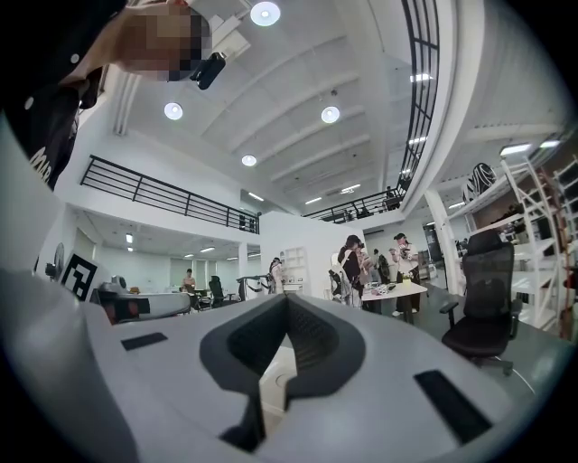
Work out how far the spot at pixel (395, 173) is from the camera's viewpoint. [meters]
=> Around 6.251 m.
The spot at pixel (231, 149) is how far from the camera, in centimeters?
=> Around 494.0 cm.
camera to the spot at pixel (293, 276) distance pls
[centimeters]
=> Around 437.8 cm.
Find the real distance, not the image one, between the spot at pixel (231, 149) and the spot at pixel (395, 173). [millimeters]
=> Around 8385 mm.
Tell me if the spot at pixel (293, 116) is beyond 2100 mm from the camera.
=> Yes.
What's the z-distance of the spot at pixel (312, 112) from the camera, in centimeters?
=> Around 388.9 cm.
